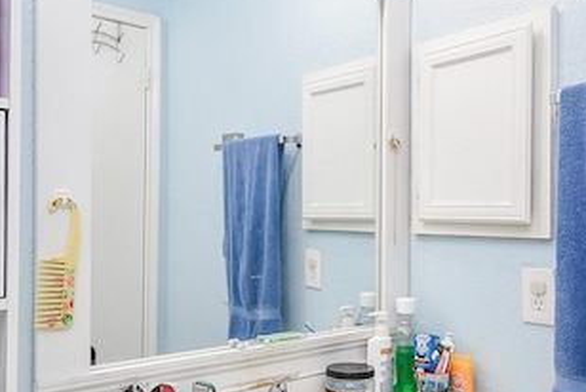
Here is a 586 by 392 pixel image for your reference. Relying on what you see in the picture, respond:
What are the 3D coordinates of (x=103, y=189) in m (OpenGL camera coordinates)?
(-0.35, 0.01, -1.02)

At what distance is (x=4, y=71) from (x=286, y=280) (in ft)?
2.69

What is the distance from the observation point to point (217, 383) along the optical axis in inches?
44.8

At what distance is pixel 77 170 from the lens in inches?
37.7

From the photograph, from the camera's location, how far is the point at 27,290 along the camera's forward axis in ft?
2.98

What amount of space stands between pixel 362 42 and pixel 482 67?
1.03ft

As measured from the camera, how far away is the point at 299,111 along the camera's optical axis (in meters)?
1.42

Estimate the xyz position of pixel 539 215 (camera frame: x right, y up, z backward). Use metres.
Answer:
(0.53, -0.04, -1.26)

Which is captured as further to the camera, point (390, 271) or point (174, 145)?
point (390, 271)

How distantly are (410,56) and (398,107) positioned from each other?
0.15m

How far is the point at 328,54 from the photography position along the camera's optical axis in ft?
4.80

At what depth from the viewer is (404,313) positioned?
1410 millimetres

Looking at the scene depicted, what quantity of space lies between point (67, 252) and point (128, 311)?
18cm

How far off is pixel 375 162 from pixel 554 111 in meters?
0.43

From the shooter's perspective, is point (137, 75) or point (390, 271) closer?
point (137, 75)

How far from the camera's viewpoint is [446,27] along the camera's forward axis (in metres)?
1.47

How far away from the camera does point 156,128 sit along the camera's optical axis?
1.13 m

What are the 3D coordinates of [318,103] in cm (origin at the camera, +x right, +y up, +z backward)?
(6, 23, -145)

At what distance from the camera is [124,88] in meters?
1.07

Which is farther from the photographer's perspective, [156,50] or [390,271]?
[390,271]

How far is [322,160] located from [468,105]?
1.23 feet
